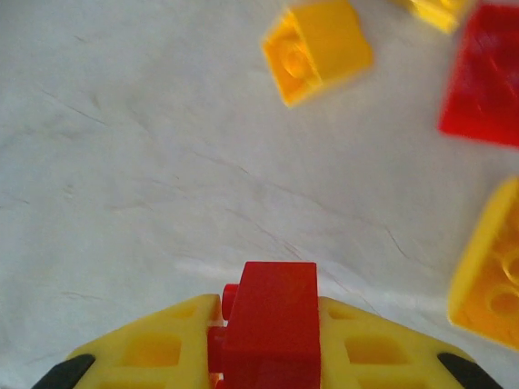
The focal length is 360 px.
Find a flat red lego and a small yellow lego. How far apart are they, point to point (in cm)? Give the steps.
Flat red lego: pixel (504, 75), depth ≈ 12.7 cm
Small yellow lego: pixel (317, 48), depth ≈ 13.8 cm
Offset across the image ≈ 6.7 cm
Depth offset = 13.8 - 12.7 = 1.1 cm
Total distance = √(offset across the image² + depth offset²) = √(6.7² + 1.1²) = 6.8 cm
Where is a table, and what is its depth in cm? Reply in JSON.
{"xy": [108, 144], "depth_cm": 21.1}
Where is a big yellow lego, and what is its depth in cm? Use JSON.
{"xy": [508, 275], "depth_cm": 13.6}
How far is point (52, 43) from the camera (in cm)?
21.3
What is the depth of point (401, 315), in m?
0.172
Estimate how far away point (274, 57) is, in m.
0.162
